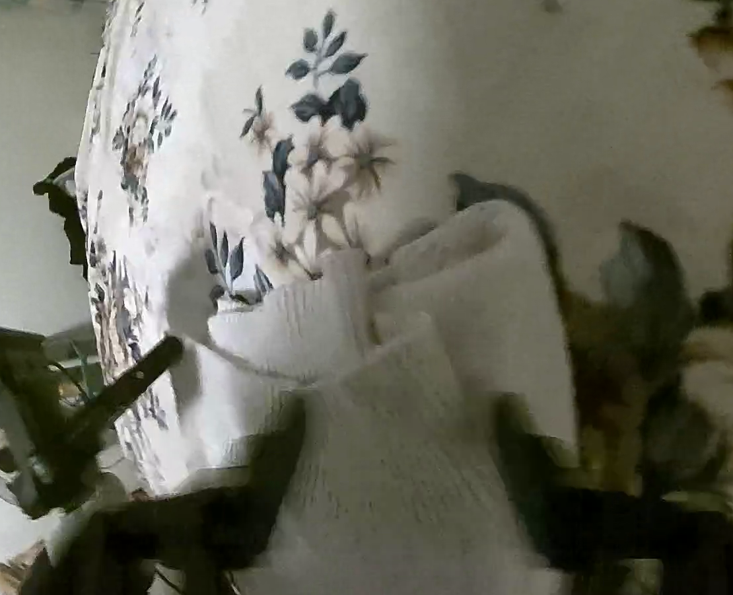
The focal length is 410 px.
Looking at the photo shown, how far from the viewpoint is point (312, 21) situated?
15.1 cm

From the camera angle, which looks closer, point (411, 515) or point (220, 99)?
point (411, 515)

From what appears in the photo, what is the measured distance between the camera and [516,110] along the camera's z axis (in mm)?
101

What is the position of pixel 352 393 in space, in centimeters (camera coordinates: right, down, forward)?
(-0.5, 3.2, 13.4)

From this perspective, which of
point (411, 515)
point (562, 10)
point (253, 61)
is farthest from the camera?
point (253, 61)

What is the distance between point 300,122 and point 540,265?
0.381 ft

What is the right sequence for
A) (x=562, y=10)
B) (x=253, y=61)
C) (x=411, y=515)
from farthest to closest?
(x=253, y=61)
(x=411, y=515)
(x=562, y=10)

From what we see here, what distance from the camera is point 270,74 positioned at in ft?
0.565

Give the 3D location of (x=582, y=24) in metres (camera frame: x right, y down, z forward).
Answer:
(0.058, -0.076, 0.082)

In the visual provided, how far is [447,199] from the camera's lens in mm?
120

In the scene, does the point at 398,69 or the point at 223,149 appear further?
the point at 223,149

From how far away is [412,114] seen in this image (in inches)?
4.88

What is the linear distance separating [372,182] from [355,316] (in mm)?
47

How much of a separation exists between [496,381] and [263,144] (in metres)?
0.146

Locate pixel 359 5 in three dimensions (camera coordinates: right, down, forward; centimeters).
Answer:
(-0.5, -11.8, 13.3)

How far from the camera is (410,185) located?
12.8 cm

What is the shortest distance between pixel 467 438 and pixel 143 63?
42.7 cm

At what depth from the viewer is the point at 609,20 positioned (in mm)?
76

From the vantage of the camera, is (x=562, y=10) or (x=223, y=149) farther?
(x=223, y=149)

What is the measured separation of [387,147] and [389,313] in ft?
0.185

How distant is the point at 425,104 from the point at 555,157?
0.047 meters

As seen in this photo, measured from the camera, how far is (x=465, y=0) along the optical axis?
0.103 metres

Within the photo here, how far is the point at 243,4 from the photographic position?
0.186 meters
